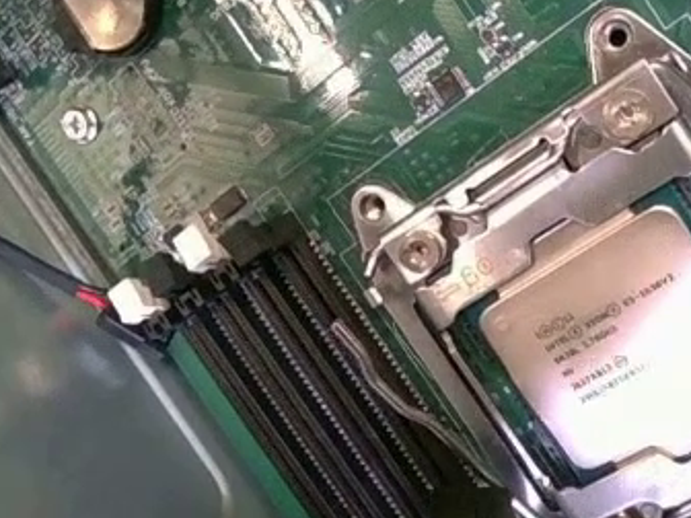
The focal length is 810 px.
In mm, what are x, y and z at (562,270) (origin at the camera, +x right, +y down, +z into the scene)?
(40, 2, 147)

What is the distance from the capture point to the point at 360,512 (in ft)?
0.590

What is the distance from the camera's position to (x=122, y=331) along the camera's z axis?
0.587 ft

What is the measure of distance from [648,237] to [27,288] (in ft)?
0.411

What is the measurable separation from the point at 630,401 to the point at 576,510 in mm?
27

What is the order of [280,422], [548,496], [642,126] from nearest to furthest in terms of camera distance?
1. [642,126]
2. [548,496]
3. [280,422]

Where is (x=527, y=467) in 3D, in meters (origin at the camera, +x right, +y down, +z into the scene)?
(0.038, 0.043, 0.163)

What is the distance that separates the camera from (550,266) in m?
0.149

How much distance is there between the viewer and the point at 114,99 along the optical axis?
182 mm

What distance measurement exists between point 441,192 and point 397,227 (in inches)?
0.43

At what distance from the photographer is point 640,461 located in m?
0.150

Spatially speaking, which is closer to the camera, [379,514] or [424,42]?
[424,42]

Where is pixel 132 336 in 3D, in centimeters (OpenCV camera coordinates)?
(-4.6, 1.7, 17.9)

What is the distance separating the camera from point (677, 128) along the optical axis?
13.5 centimetres

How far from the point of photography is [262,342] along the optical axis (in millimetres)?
178

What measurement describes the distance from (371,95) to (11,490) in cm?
9.8

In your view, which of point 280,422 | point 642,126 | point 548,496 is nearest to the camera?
point 642,126

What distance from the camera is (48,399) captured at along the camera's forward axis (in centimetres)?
16.2

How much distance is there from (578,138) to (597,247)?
0.020m

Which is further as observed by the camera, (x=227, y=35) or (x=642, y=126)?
(x=227, y=35)

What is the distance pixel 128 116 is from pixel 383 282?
0.068 meters

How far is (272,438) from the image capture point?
0.182 meters

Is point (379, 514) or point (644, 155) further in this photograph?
point (379, 514)
